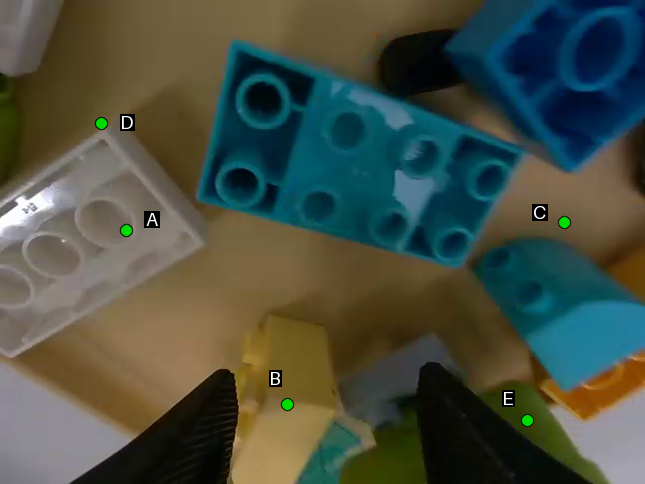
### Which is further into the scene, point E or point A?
Point E.

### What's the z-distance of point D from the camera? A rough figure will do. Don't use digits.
Nine centimetres.

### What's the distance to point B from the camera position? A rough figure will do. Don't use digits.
Ten centimetres.

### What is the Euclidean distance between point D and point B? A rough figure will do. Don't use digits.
Eight centimetres.

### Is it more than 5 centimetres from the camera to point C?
Yes.

